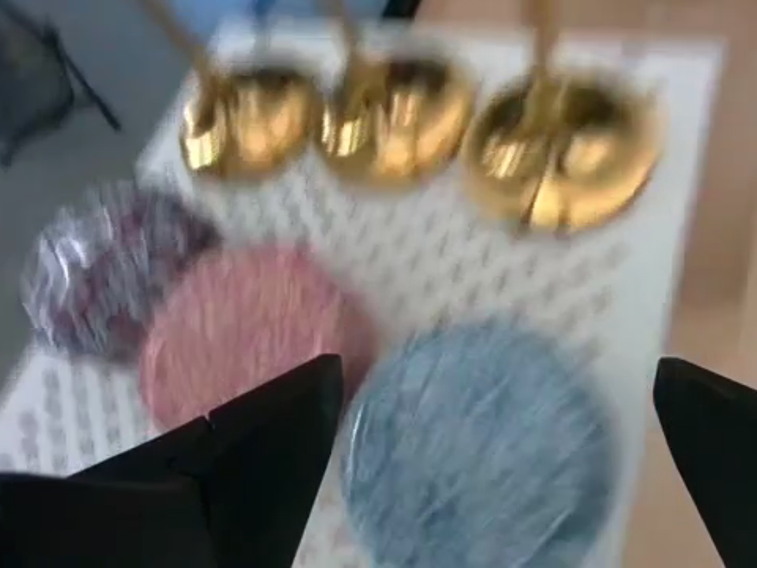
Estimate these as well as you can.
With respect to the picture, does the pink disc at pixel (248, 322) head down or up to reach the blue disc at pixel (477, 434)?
down
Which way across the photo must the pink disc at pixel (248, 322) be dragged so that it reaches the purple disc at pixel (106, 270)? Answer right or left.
left
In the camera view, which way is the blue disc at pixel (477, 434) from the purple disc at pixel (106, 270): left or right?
right
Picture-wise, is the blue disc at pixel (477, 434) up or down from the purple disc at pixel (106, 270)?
down
